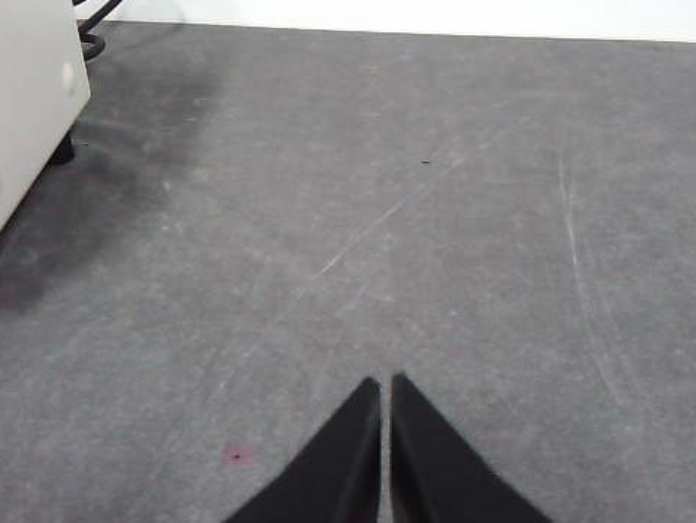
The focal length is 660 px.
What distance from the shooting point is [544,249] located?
36.4 centimetres

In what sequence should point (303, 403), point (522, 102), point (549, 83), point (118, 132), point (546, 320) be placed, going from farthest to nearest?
point (549, 83)
point (522, 102)
point (118, 132)
point (546, 320)
point (303, 403)

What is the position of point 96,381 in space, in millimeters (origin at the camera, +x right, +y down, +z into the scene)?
(-103, 49, 280)

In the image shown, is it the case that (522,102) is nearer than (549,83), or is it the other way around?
(522,102)

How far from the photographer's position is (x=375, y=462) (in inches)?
4.19

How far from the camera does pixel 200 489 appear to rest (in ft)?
0.78

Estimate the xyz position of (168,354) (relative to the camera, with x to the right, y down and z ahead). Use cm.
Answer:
(-7.7, 4.0, 29.2)

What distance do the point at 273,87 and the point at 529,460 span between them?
0.39 metres

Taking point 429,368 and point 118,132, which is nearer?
point 429,368

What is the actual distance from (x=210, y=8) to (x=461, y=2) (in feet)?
0.83

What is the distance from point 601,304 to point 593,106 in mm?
265

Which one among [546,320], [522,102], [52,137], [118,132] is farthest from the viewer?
[522,102]

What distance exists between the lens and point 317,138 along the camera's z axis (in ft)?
1.53

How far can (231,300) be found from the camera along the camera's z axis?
323mm

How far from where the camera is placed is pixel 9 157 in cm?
32.3

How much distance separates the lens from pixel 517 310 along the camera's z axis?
1.050 ft

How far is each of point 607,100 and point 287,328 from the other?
14.83 inches

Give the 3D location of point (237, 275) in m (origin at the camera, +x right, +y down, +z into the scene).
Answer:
(-0.056, 0.007, 0.338)

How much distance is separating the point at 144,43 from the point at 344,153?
279 mm

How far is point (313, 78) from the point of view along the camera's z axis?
56.1cm

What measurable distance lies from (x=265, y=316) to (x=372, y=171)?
0.15 m

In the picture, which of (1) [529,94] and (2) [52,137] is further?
(1) [529,94]

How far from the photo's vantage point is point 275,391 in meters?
0.28
